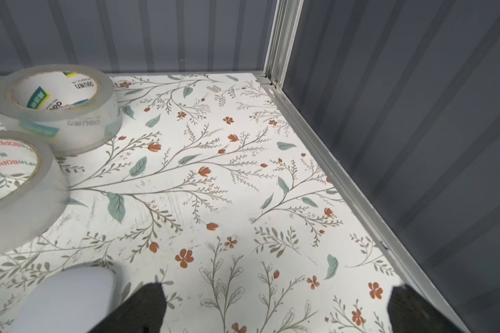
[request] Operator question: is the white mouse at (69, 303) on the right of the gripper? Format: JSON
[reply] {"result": false}
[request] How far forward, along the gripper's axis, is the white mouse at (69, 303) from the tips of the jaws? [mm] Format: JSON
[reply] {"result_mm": 54}
